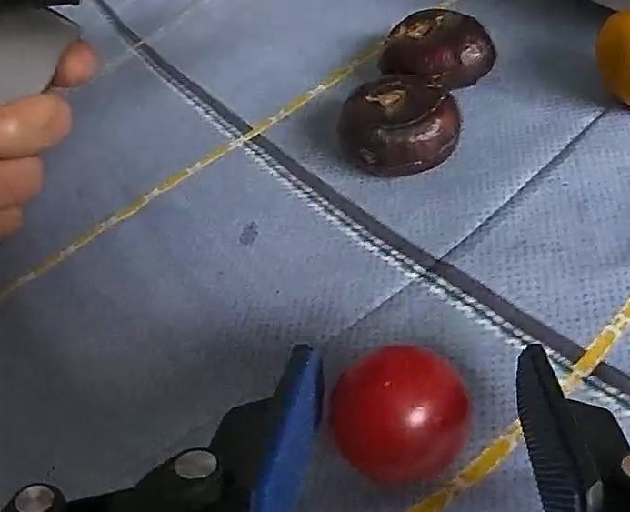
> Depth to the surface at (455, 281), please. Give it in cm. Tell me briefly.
About 15.7 cm.
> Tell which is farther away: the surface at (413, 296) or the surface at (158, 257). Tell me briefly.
The surface at (158, 257), it's more distant.
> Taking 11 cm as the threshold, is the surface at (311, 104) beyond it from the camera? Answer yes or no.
yes
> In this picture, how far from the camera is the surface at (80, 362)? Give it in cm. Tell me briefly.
Depth: 17.8 cm.
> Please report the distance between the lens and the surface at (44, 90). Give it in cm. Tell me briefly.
About 17.7 cm.
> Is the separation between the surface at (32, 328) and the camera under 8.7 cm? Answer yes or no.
no
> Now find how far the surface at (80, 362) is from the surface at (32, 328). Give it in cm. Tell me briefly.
Around 3.5 cm.
